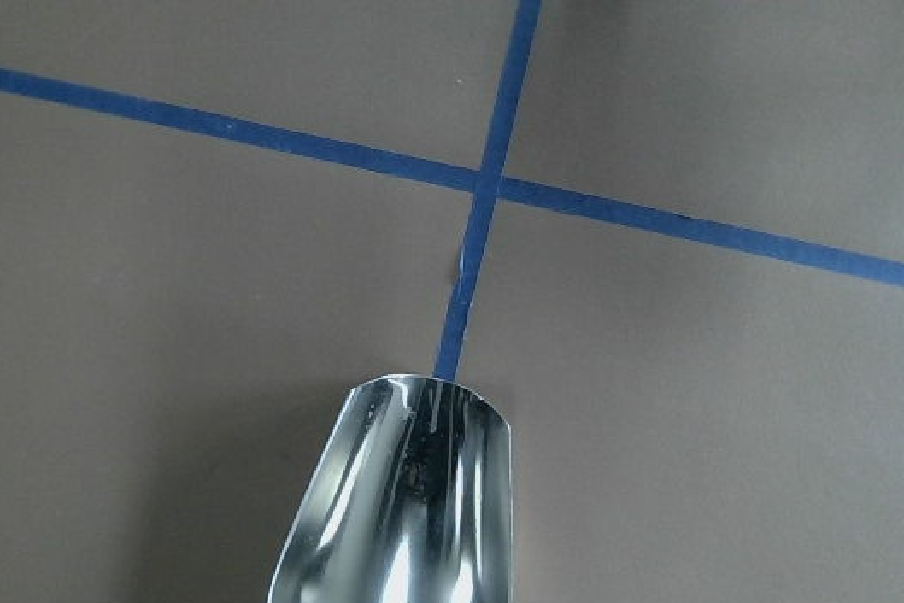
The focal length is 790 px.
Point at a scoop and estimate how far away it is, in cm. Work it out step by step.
Position in the image: (393, 576)
Edge pixels: (269, 597), (510, 597)
Span in the image = 510 - 269 = 241 px
Physical span ≈ 10.0 cm
Distance from the camera = focal length * physical span / span in the image = 790 * 10.0 / 241 = 32.8 cm
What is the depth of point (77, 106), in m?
0.357
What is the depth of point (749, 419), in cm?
35.5
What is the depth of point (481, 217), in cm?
35.5
